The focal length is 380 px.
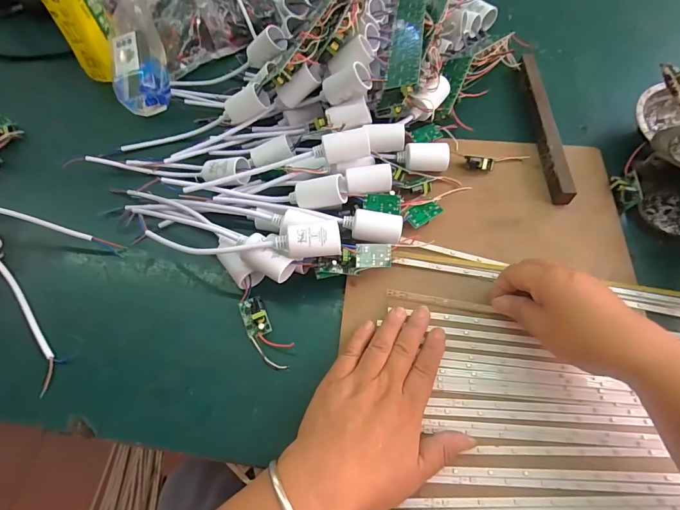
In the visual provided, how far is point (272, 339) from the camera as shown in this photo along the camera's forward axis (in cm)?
33.7

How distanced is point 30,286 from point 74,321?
0.065 metres

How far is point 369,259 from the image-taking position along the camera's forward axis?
334 millimetres

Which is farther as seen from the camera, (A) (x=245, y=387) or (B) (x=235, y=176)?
(B) (x=235, y=176)

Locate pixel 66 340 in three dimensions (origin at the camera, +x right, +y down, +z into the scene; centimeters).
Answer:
(-24.6, 7.7, 33.9)

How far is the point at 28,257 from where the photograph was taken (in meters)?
0.380

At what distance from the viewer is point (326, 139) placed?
0.349 metres

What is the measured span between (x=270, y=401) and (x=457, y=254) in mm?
214

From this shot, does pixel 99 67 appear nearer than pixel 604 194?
No

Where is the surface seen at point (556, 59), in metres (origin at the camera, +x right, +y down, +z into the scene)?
(0.282, -0.255, 0.492)

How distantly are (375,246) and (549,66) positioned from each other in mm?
367

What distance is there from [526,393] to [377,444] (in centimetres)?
13.3

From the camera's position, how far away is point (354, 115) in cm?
38.3

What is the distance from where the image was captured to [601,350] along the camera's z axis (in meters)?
0.242

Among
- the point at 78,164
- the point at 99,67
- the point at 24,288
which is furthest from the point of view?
the point at 99,67

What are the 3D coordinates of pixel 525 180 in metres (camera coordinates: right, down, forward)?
(0.198, -0.080, 0.402)

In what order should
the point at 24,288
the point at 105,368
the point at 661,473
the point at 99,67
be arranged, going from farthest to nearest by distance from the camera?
the point at 99,67, the point at 24,288, the point at 105,368, the point at 661,473

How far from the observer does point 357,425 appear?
0.261 meters

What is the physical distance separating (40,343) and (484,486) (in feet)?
1.260

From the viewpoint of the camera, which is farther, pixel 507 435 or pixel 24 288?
pixel 24 288

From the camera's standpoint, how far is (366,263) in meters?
0.332

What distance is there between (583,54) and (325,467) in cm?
58.2

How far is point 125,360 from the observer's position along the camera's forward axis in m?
0.330
